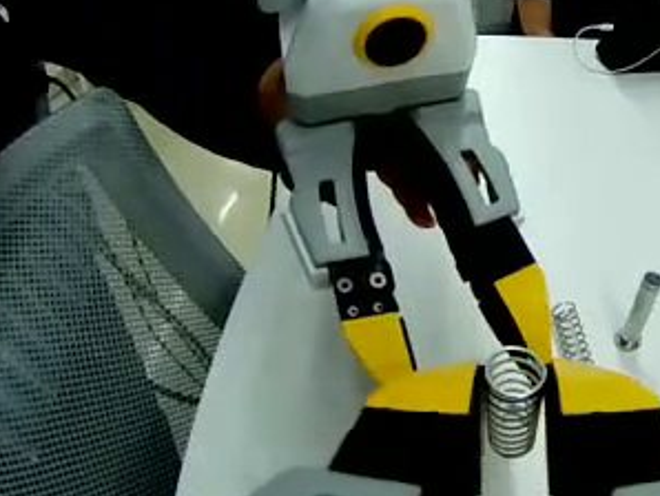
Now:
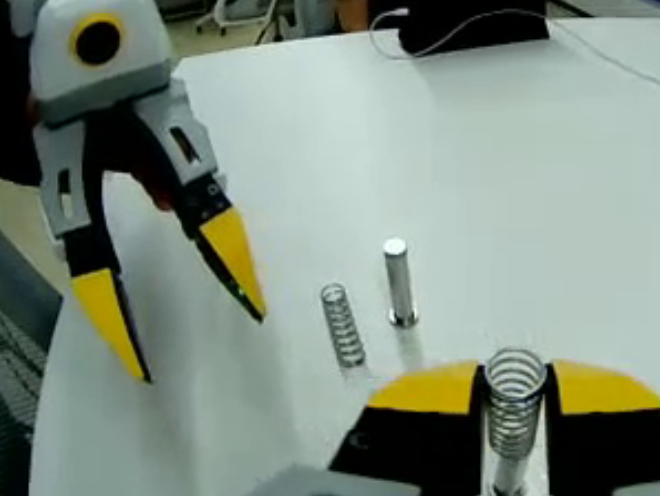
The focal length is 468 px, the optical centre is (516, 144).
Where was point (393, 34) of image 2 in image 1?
[591, 46]
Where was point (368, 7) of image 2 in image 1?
[552, 11]
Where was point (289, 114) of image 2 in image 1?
[494, 114]
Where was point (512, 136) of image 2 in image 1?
out of view
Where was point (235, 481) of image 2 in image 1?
hidden
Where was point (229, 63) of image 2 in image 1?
hidden
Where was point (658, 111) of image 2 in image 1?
out of view
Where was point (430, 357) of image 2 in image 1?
[650, 382]
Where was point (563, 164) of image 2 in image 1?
out of view
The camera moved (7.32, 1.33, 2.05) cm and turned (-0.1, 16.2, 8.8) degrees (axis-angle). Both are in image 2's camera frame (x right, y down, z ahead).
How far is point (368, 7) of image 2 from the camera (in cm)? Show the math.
Match in image 1: (552, 11)
Lens distortion: too large to triangulate
Depth by eye ≈ 94.4 cm
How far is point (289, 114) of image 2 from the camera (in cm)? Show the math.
Match in image 1: (494, 114)
Lens distortion: too large to triangulate
Depth by eye ≈ 44.8 cm
